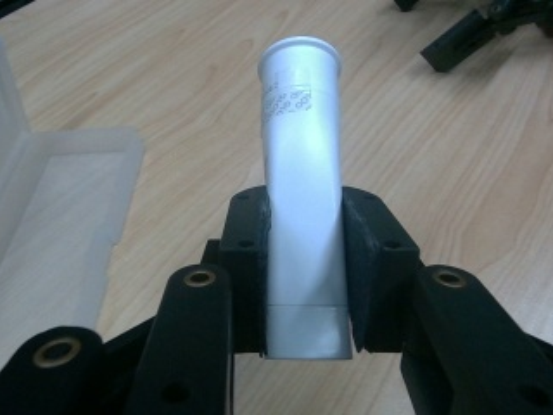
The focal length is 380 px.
Between the point at (479, 272) and the white tube near (303, 192), the one more in the foreground is the white tube near (303, 192).
The point at (130, 223) is at a depth of 8.4 in.
The Euclidean distance from the white tube near (303, 192) to the point at (457, 178) measures 6.0 in.
Between the point at (50, 306) and the point at (368, 305), the more distant from the lens is the point at (50, 306).
Taking depth into account, the point at (94, 267) and the point at (552, 156) are 10.4 in apart.
The estimated distance from the point at (368, 305) to the point at (50, 306) is 7.0 in.
